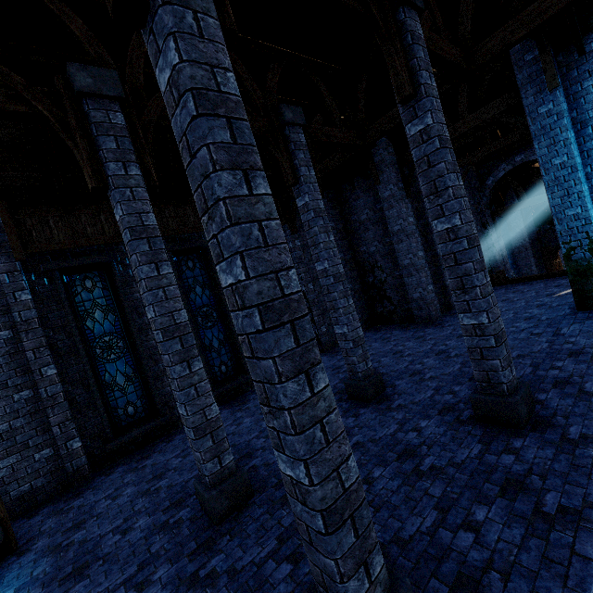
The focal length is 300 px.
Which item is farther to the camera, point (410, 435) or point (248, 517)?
point (410, 435)

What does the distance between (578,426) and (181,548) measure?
6134 millimetres

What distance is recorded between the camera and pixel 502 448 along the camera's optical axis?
441 cm

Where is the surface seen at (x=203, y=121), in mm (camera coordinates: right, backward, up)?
(-674, -2145, 1263)

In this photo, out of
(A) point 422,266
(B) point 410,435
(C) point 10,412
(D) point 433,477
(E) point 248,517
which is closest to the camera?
(D) point 433,477

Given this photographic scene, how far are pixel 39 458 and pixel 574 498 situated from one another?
33.2 ft

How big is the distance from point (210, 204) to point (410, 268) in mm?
11635

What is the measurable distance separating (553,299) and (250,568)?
1246cm

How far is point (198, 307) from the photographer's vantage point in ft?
33.8

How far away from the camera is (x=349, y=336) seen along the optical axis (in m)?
7.14

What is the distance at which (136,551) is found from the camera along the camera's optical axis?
4.56 metres

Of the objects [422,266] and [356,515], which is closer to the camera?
[356,515]

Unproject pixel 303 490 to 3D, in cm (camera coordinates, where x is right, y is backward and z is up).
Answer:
(5, -230, -151)

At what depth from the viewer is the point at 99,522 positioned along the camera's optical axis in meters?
5.60

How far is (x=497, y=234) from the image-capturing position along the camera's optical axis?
18.2 metres

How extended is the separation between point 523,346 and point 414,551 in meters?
6.39

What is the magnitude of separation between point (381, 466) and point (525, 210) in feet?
87.2

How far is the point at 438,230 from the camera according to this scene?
4.93 m

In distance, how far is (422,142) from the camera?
4766 mm

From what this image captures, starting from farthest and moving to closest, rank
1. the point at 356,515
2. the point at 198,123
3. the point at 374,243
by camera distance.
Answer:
the point at 374,243 → the point at 356,515 → the point at 198,123

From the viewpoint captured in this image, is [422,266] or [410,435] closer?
[410,435]

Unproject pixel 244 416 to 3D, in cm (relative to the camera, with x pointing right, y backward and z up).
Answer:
(-151, -855, -346)

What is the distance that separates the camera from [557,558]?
2.84 metres
